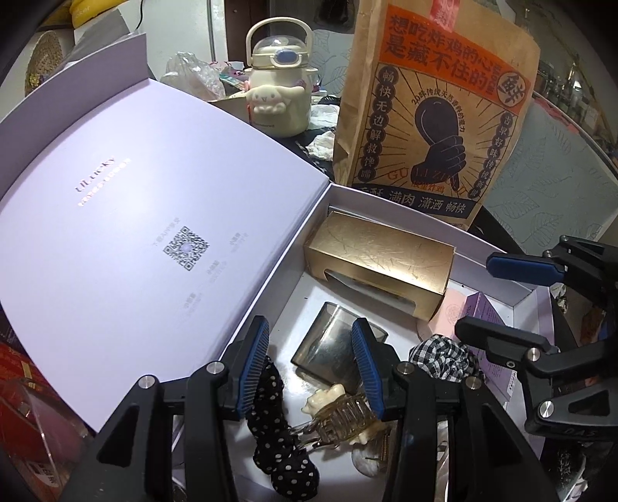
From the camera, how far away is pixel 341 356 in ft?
0.408

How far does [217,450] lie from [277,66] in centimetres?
34.7

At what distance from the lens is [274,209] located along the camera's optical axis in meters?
0.143

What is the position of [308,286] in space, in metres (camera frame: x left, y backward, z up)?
(0.000, -0.186, -0.020)

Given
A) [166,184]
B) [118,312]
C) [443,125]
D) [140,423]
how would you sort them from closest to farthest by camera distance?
[140,423] < [118,312] < [166,184] < [443,125]

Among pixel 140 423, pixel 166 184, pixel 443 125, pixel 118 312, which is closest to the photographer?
pixel 140 423

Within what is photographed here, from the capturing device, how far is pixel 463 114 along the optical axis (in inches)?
4.97

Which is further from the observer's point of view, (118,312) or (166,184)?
(166,184)

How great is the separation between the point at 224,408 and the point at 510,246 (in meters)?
0.346

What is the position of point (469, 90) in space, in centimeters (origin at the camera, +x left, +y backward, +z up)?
(-11.8, -10.9, 12.6)

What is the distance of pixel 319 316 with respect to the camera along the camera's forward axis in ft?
0.457

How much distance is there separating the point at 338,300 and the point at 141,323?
0.447 feet

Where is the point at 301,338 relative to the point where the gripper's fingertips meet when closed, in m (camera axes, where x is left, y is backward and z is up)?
(0.005, -0.032, -0.020)

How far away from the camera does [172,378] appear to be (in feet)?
0.284

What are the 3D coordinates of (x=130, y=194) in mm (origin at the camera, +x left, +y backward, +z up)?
(103, -105, 39)

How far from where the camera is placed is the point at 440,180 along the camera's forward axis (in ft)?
0.579

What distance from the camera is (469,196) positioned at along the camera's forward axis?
18.6cm

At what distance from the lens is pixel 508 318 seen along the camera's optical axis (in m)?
0.167

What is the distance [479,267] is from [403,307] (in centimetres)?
9.0

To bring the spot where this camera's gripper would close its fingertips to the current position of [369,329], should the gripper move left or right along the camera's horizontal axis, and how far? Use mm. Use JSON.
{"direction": "right", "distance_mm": 29}

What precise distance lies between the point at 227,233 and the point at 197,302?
41 millimetres

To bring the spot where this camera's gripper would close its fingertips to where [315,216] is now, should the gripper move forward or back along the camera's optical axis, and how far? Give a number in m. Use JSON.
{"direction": "forward", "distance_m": 0.037}

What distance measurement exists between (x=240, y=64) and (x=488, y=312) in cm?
78.6

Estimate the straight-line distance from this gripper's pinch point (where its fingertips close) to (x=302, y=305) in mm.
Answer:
47

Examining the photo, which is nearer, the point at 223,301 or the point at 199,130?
the point at 223,301

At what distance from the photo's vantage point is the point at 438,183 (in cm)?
17.9

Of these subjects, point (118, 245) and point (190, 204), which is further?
point (190, 204)
